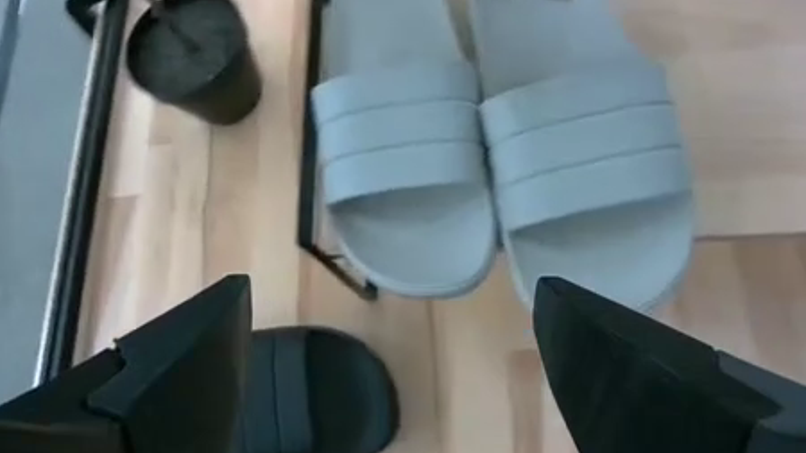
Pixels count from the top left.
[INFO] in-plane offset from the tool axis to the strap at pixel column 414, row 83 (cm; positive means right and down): 3.0, -0.5
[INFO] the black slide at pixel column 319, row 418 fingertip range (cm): 36.1
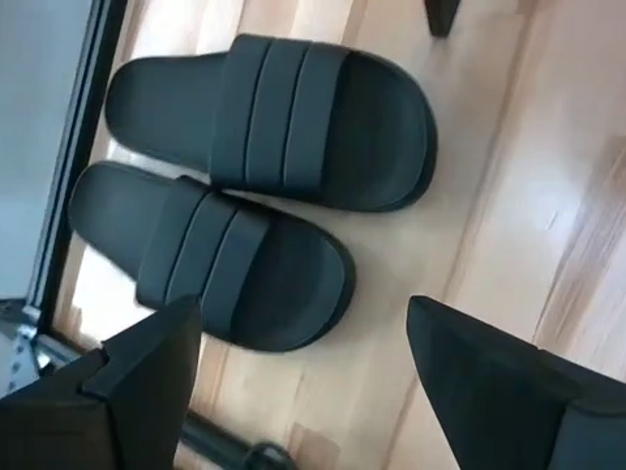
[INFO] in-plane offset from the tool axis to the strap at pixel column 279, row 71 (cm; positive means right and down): -0.3, -6.4
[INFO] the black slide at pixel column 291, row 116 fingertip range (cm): 18.8
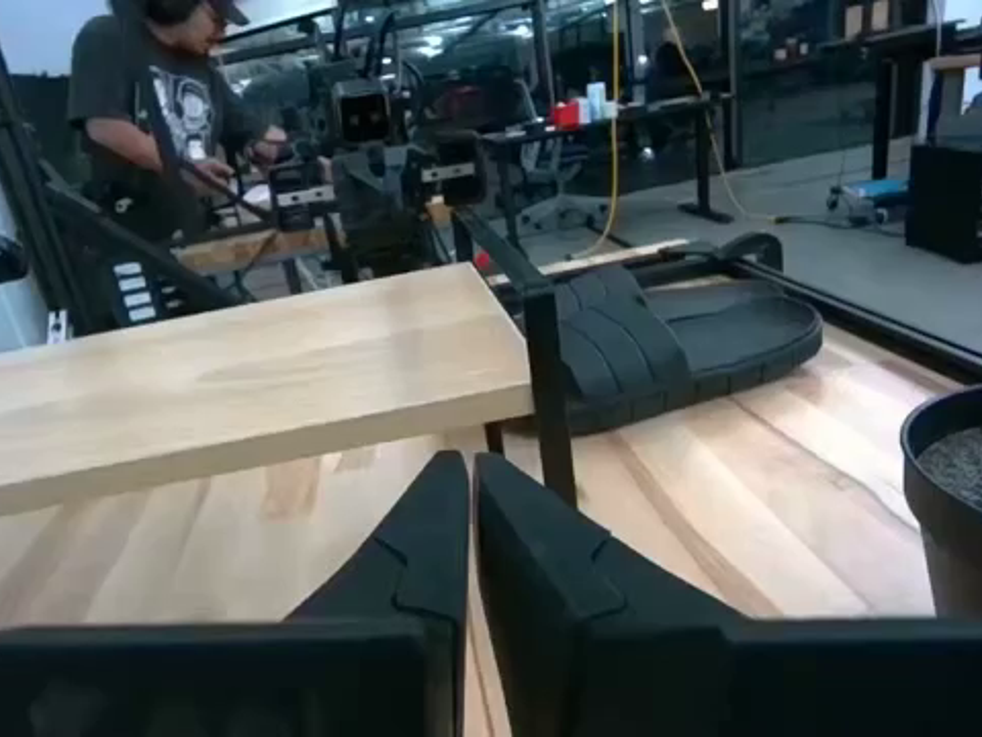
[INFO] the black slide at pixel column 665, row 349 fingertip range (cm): 41.1
